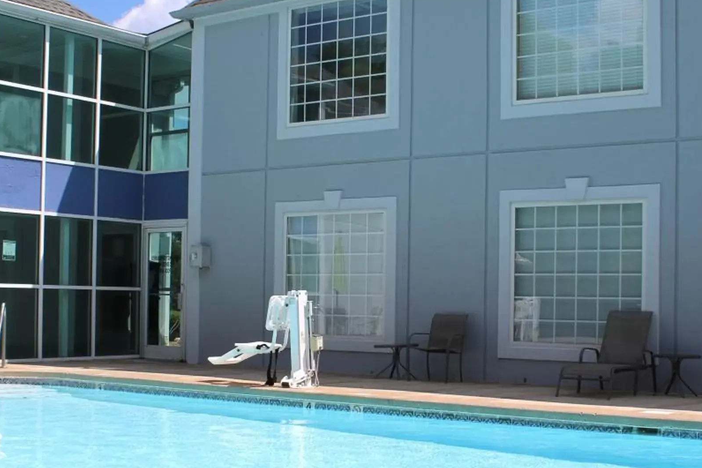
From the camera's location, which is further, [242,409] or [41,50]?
[41,50]

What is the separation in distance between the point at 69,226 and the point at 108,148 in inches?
54.9

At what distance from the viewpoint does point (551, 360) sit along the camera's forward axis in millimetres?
12121

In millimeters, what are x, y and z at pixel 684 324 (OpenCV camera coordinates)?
(3580, 971, 11272)

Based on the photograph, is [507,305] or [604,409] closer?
[604,409]

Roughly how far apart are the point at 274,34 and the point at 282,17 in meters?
0.26

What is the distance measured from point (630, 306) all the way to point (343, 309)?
400 cm

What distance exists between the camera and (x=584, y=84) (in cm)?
1233

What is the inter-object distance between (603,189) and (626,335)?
5.66 ft

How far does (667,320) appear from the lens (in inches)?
448

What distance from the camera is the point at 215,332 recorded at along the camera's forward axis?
1512 cm

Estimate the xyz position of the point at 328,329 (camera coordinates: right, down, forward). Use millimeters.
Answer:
(-300, 1286, 14161)

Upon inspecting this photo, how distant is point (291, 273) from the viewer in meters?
14.5

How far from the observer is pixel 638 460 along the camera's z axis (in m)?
8.10

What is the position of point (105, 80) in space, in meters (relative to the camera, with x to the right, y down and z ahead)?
(-3.72, -2.31, 16.28)

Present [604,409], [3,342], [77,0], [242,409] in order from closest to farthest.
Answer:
[604,409], [242,409], [3,342], [77,0]

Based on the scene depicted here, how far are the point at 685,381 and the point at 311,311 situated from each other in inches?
173

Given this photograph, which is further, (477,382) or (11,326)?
(11,326)

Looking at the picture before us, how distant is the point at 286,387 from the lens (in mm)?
11749

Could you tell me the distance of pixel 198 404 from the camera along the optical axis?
11742 millimetres

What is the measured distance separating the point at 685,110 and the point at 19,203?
897cm

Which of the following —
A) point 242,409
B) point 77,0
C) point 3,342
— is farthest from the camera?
point 77,0

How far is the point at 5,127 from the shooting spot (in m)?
14.9
